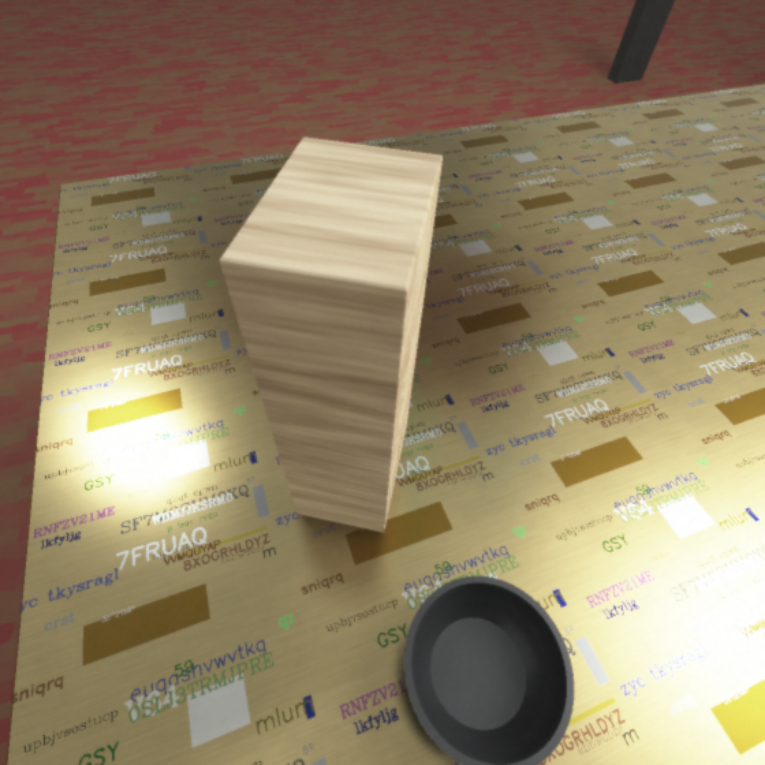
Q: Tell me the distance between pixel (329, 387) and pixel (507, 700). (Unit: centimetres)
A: 20 centimetres
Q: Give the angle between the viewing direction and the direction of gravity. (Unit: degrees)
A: 38 deg
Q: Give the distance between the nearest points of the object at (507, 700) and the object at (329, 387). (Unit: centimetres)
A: 5 centimetres
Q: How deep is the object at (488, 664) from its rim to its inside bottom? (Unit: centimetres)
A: 3 centimetres
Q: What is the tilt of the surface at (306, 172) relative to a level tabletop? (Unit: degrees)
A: 0 deg
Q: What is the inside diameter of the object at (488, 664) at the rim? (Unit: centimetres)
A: 8 centimetres
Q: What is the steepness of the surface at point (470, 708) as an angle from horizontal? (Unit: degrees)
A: 0 deg
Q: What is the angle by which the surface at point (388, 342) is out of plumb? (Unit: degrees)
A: 0 deg
